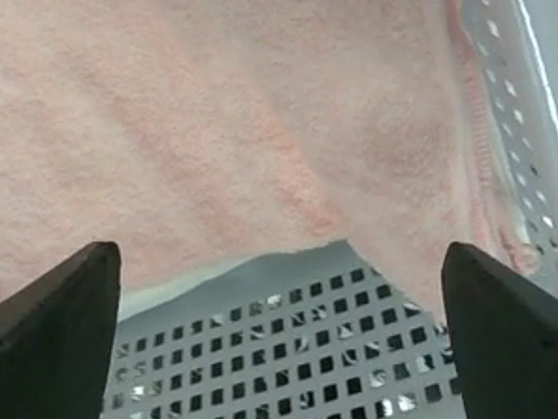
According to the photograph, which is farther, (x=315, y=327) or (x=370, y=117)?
(x=315, y=327)

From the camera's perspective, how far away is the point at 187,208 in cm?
31.0

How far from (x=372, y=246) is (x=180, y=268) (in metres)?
0.10

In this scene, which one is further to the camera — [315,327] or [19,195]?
[315,327]

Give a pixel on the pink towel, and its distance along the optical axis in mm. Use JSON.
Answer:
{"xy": [114, 21], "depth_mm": 262}

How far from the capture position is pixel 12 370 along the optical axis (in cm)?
9.1

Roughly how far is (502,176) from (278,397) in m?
0.14

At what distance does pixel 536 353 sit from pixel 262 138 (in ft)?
0.64

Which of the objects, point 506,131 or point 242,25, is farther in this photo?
point 506,131

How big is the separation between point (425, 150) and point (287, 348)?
0.503ft

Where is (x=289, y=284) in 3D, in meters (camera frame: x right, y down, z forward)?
(0.005, 0.035, 0.359)

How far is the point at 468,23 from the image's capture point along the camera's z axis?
22.6 cm

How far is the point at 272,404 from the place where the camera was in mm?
321

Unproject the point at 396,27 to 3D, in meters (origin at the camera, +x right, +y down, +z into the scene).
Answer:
(0.030, -0.047, 0.186)

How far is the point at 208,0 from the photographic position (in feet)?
0.73

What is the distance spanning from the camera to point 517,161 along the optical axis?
0.25 meters

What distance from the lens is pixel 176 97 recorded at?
0.28 metres

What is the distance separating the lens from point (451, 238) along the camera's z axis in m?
0.23
